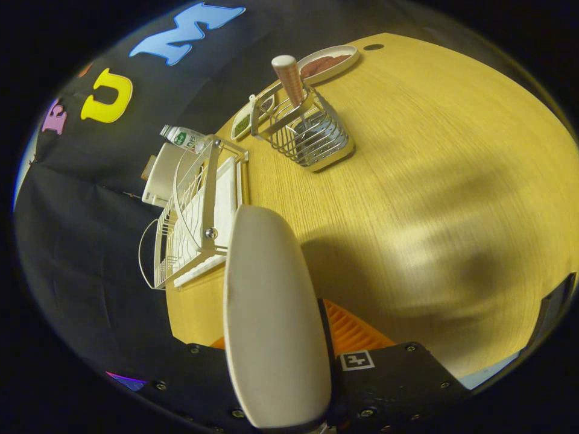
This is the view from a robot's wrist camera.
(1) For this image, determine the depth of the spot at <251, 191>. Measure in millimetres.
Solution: about 330 mm
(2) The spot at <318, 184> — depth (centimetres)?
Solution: about 22.7 cm
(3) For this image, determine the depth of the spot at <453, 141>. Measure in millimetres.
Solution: about 125 mm
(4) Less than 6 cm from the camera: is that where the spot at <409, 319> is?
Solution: no
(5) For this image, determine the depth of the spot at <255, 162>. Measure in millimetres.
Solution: about 357 mm
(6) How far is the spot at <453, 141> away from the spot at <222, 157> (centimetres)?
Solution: about 50.1 cm
